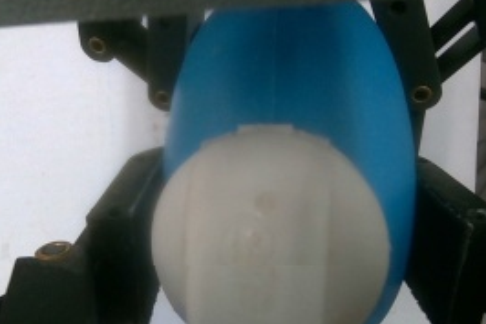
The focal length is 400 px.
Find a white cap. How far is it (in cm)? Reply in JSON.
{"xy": [271, 237], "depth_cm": 5.5}
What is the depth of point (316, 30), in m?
0.068
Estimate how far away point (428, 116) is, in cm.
31.0
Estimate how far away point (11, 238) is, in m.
0.368
